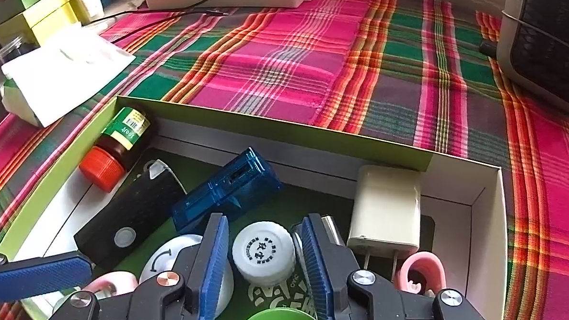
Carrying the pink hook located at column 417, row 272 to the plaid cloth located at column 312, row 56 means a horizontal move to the left in the frame.
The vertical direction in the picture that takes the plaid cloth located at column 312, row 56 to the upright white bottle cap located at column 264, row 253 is down.
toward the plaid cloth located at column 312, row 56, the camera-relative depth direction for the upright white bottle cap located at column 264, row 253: farther
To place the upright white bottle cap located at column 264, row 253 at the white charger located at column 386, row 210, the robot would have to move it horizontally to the right in the image.
